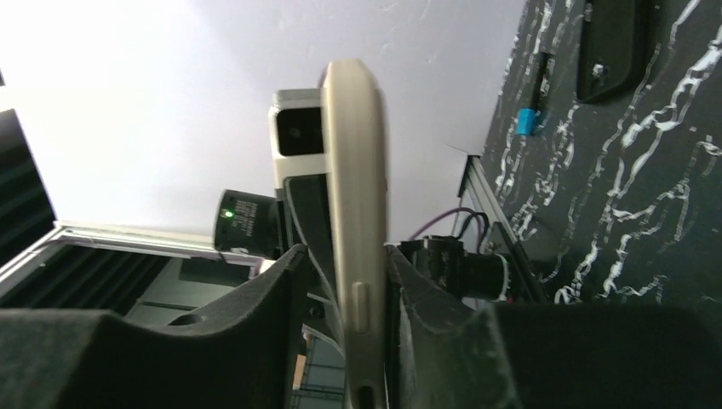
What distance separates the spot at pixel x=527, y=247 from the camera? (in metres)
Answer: 0.461
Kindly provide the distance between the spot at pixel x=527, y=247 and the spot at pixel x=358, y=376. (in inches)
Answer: 16.0
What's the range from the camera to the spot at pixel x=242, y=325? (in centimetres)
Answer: 7.0
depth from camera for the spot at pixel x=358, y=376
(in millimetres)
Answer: 112
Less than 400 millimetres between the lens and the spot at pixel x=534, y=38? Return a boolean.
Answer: False
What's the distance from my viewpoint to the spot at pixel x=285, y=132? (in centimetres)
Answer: 25.2
